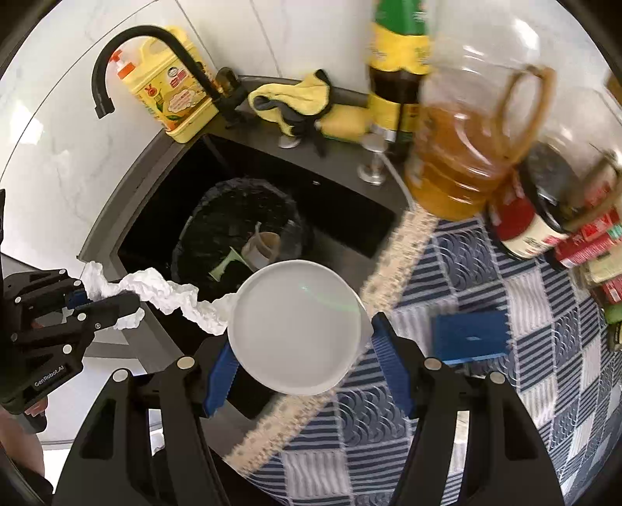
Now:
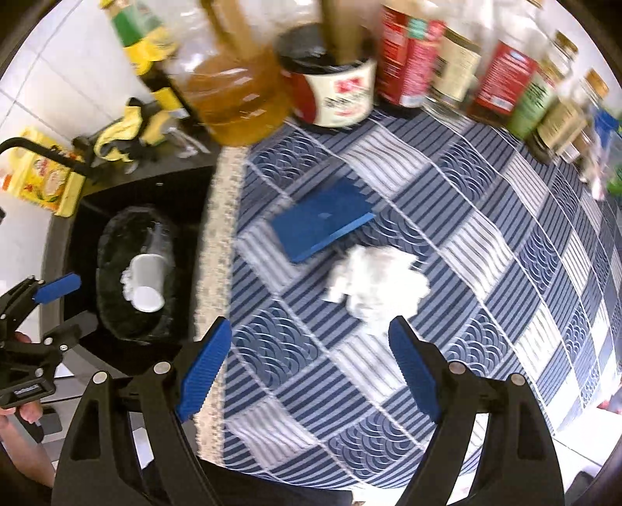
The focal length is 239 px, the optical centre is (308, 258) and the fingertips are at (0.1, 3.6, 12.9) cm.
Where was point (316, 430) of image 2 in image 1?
[357, 486]
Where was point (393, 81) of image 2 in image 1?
[570, 245]
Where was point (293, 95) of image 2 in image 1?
[504, 207]
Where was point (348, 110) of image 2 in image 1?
[533, 251]
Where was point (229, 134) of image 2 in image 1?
[430, 196]
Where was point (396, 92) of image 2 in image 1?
[566, 253]
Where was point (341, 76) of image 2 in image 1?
[554, 233]
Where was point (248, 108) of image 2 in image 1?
[461, 192]
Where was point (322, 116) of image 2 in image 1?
[514, 242]
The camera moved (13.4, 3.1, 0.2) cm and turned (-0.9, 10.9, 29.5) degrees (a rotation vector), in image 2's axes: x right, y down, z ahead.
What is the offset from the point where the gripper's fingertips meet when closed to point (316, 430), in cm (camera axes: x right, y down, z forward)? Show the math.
Match in image 1: (357, 486)
Lens distortion: too large to triangulate
Depth ≈ 19.6 cm
Right of the camera ≈ 0.9 cm
Down from the camera ≈ 17.4 cm
Offset = (right, down, depth) - fingertips = (0.9, 17.4, 19.6) - (0.1, 3.6, 12.9) = (0.8, 13.8, 6.7) cm
If I closed now, would that point be between the fingertips? no
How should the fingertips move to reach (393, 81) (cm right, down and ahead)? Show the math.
Match in image 1: (570, 245)
Lens distortion: too large to triangulate
Depth ≈ 19.3 cm
Right of the camera ≈ 9.1 cm
Down from the camera ≈ -19.0 cm
Offset = (right, down, depth) - fingertips = (9.1, -19.0, 19.3) - (0.1, 3.6, 12.9) = (9.0, -22.6, 6.4) cm
If I closed now, would that point be between the fingertips? no
